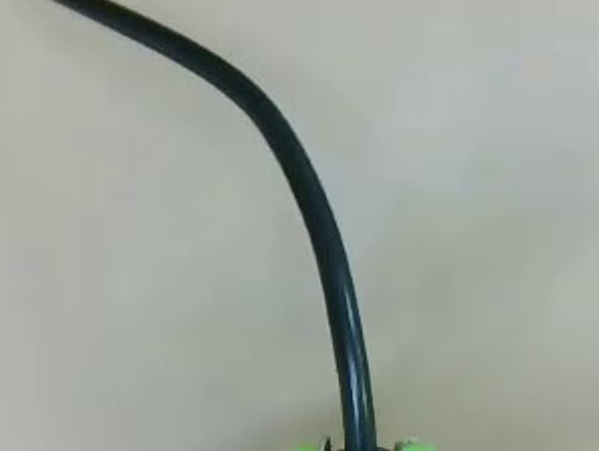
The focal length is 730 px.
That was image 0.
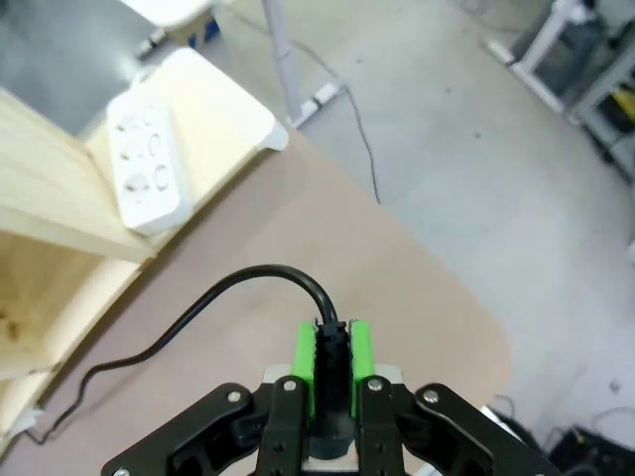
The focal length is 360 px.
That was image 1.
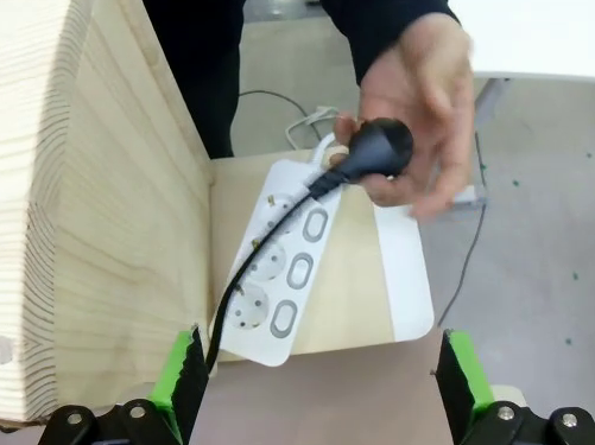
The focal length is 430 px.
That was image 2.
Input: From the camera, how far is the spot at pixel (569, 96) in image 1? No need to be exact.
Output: Approximately 136 cm.
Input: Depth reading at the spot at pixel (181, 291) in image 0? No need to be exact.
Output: Maybe 24 cm.
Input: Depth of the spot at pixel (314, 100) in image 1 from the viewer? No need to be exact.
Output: I'd estimate 140 cm.
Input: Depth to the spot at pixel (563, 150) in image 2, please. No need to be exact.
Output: The camera is 149 cm from the spot at pixel (563, 150) in image 2.
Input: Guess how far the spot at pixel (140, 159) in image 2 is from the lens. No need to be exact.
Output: About 21 cm.
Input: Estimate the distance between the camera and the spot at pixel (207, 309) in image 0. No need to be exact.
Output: I'd estimate 24 cm.
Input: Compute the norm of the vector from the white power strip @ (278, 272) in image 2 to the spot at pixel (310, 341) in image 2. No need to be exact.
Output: ~7 cm
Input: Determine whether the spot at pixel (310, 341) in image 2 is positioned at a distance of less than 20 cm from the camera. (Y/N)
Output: N
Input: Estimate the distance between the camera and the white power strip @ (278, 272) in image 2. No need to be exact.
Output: Roughly 36 cm from the viewpoint.
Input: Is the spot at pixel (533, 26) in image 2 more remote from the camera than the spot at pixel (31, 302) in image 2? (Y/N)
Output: Y
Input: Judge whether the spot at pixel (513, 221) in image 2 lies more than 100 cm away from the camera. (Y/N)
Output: Y
